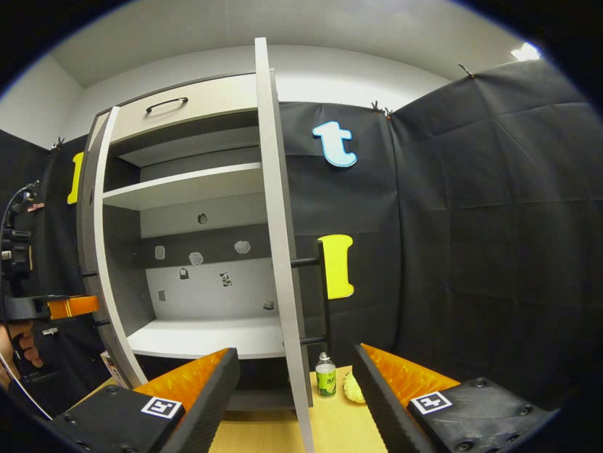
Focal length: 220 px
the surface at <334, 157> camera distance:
835 millimeters
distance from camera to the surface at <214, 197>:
603 millimeters
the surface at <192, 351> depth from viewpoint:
382 millimeters
